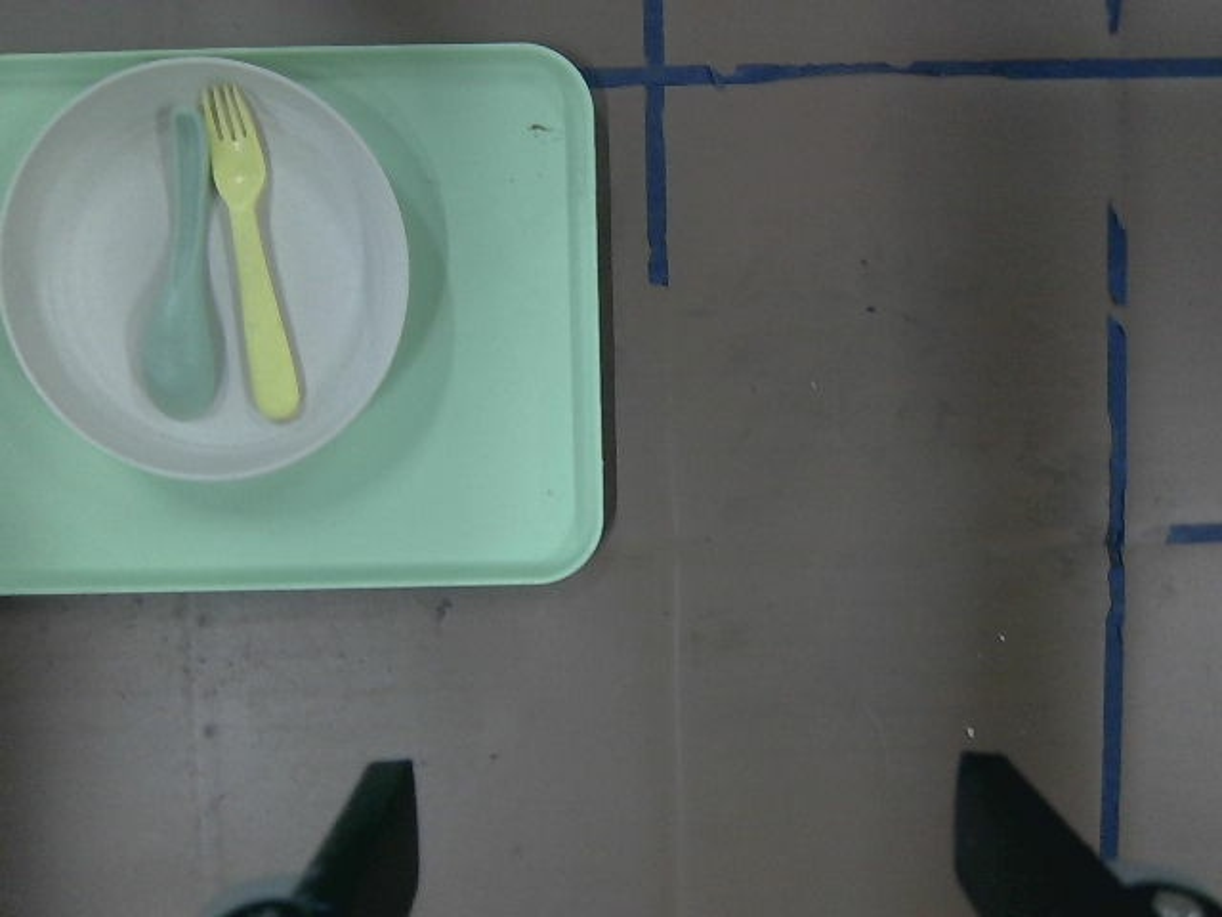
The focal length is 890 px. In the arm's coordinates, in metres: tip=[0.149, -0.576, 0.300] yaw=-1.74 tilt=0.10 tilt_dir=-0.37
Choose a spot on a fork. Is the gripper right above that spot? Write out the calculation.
Fork: pixel (239, 163)
Spot straight below the gripper: (632, 572)
Offset right in the picture ~ -0.189 m
Offset up in the picture ~ 0.210 m
Picture right, in the arm's axes = (cos(yaw), sin(yaw)) = (cos(-1.74), sin(-1.74)) = (-0.168, -0.986)
Picture up, in the arm's axes = (-sin(yaw), cos(yaw)) = (0.986, -0.168)
Move = offset right * picture right + offset up * picture up = -0.189 * (-0.168, -0.986) + 0.210 * (0.986, -0.168) = (0.239, 0.151) m
Goal = tip + move = (0.149, -0.576) + (0.239, 0.151) = (0.388, -0.425) m
Distance to move = sqrt(0.239**2 + 0.151**2) = 0.283 m
Lined up (within 0.02 m)? 0.283 >= 0.02, so no
